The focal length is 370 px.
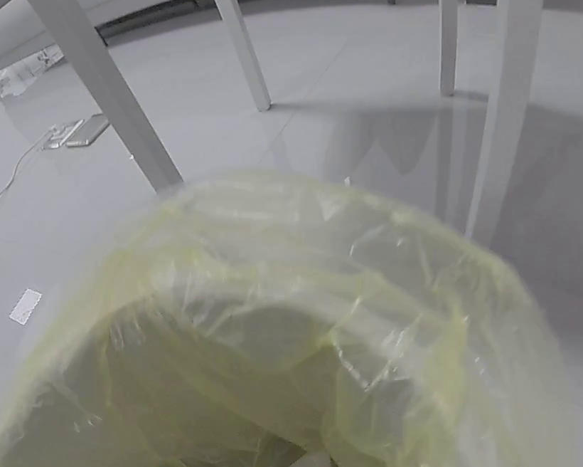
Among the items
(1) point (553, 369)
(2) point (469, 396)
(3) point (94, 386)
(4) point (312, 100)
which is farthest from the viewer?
(4) point (312, 100)

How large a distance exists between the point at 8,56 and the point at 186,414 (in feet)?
7.828

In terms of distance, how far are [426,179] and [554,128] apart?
257 millimetres

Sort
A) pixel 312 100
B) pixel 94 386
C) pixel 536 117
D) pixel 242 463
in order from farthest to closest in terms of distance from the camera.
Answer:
pixel 312 100 → pixel 536 117 → pixel 242 463 → pixel 94 386

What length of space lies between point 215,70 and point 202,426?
93.8 cm

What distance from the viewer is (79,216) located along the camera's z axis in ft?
2.204

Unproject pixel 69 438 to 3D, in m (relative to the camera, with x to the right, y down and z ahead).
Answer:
(-0.109, 0.092, 0.139)

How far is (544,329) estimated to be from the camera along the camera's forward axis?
336mm

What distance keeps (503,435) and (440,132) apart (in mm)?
560

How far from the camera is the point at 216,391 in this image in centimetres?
17.1

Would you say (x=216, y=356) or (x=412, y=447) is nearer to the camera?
(x=412, y=447)

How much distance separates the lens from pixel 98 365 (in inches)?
5.80

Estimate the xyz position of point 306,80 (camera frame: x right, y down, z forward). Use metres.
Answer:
(0.032, -0.321, 0.787)

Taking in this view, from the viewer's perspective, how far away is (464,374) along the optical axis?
4.12 inches

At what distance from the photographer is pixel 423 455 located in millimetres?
99

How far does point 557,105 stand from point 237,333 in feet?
2.324

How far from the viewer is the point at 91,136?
90.8 cm

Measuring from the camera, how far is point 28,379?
141 mm

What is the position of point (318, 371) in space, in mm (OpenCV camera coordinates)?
(11, 54, 140)

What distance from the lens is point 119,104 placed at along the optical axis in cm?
33.0

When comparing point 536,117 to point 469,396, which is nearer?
point 469,396

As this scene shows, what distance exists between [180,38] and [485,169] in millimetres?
1247

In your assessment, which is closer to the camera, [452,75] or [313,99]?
[452,75]
